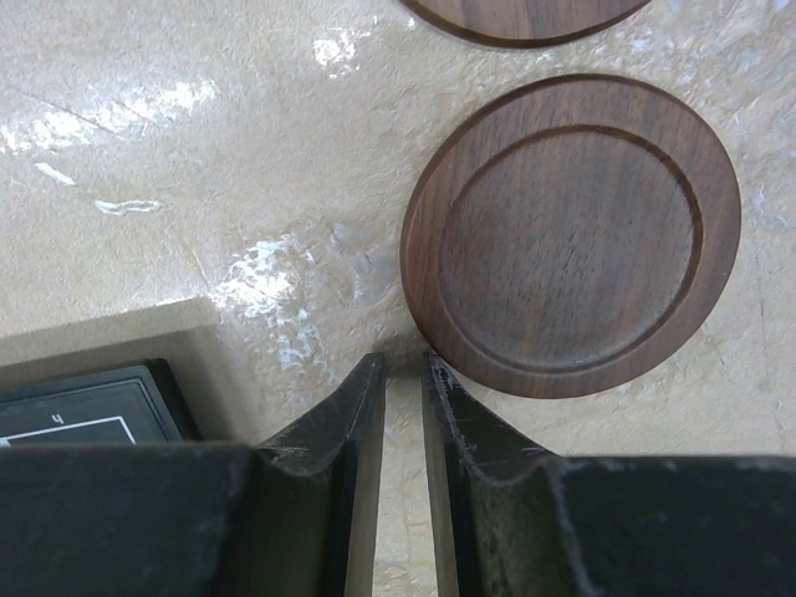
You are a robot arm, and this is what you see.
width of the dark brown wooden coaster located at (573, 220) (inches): 3.5
